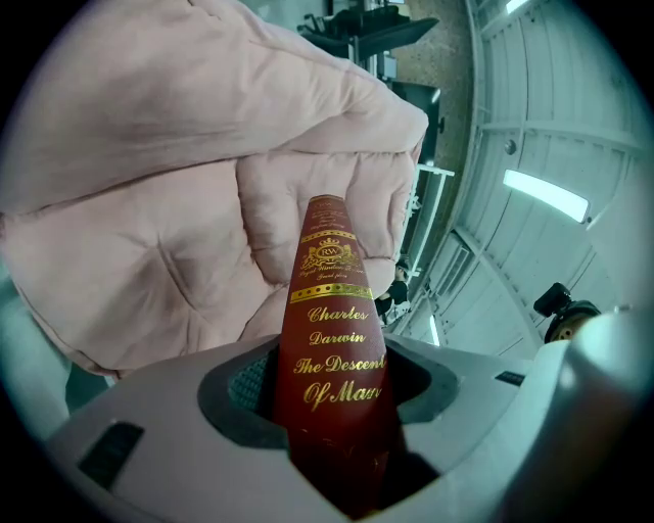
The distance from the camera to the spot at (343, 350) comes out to 66 mm.
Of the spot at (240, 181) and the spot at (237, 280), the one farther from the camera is the spot at (237, 280).
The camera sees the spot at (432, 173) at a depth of 2034 mm.
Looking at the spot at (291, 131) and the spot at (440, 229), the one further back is the spot at (440, 229).
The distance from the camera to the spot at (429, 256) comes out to 3106 mm.
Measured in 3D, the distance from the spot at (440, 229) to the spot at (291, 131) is 3475 mm.
